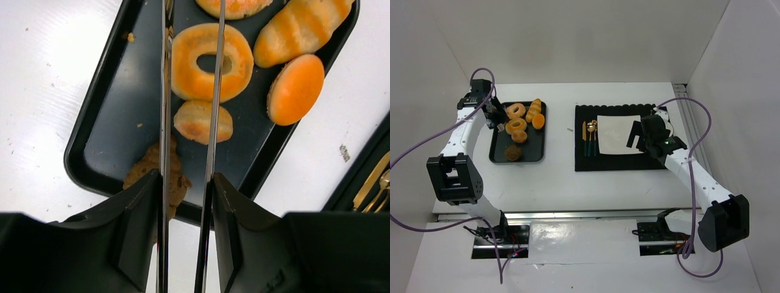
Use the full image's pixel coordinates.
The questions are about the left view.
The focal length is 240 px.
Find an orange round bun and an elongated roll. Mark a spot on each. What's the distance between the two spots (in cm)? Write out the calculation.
Orange round bun: pixel (295, 87), depth ≈ 26.1 cm
Elongated roll: pixel (302, 27), depth ≈ 24.7 cm
Difference in the image plane ≈ 6.0 cm
Depth difference = 26.1 − 24.7 = 1.4 cm
Distance = √(difference in the image plane² + depth difference²) = √(6.0² + 1.4²) = 6.2 cm
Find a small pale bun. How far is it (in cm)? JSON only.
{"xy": [189, 122], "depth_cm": 23.7}
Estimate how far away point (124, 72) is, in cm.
26.1
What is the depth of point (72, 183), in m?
0.291
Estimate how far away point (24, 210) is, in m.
0.291
